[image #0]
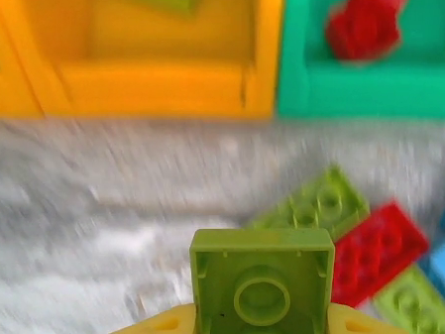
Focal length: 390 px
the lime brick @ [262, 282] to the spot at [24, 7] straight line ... 163 mm
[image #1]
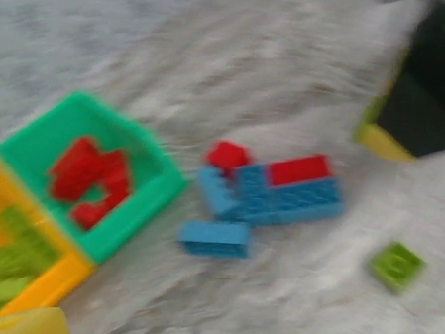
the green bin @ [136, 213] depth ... 384 mm
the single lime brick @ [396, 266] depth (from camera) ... 304 mm
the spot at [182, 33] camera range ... 654 mm
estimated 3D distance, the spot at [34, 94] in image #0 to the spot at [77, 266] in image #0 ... 97 mm
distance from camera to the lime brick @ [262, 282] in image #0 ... 85 mm
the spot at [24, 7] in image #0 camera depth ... 178 mm
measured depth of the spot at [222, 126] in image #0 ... 237 mm
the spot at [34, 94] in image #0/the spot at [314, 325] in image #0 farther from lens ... The spot at [34, 94] in image #0
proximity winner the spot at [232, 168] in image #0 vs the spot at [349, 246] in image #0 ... The spot at [349, 246] in image #0
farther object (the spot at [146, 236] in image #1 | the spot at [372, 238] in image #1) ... The spot at [146, 236] in image #1
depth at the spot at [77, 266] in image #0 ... 229 mm
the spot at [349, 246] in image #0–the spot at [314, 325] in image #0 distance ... 125 mm
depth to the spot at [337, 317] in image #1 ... 307 mm
